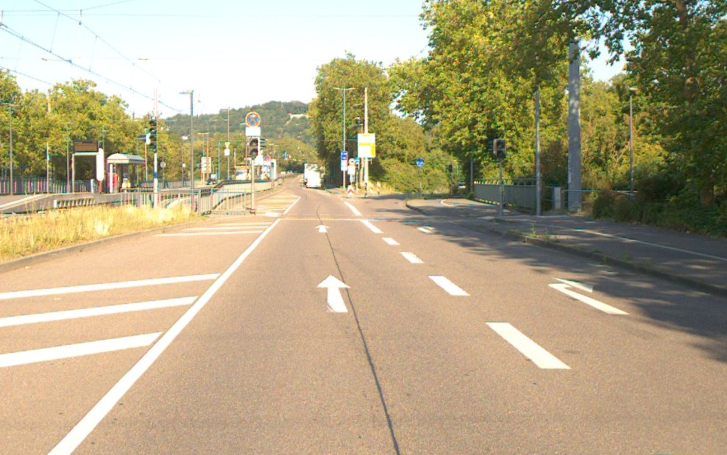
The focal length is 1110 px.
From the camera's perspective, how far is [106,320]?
38.8ft

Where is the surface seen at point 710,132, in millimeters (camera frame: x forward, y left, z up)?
(27235, -8493, 2214)

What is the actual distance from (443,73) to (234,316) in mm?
62910

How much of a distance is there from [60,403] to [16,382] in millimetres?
842

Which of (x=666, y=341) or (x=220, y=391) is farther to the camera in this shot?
(x=666, y=341)

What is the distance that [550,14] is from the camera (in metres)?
27.6

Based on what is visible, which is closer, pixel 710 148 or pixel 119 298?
pixel 119 298

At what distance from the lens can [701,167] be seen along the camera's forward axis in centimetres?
2765

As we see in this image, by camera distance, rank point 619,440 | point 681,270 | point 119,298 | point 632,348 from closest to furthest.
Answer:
point 619,440, point 632,348, point 119,298, point 681,270

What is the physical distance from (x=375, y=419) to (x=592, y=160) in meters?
40.3

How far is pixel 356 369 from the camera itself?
29.3 ft

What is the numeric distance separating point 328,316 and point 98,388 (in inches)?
178

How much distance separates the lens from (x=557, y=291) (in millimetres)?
15315

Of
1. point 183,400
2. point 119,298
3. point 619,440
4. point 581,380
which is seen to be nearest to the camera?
point 619,440

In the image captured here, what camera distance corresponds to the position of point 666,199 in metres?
31.7

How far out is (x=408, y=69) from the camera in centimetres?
7360

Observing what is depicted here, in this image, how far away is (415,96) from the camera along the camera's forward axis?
77.6 m

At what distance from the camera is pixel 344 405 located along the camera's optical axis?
24.8 feet

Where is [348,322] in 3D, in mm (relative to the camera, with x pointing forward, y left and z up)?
(11807, 162, -960)

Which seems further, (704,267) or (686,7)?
(686,7)

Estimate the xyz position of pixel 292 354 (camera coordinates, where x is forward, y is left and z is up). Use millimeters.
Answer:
(9660, 614, -1045)

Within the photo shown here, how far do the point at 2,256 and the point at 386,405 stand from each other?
11.5 metres

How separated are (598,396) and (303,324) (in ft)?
14.4
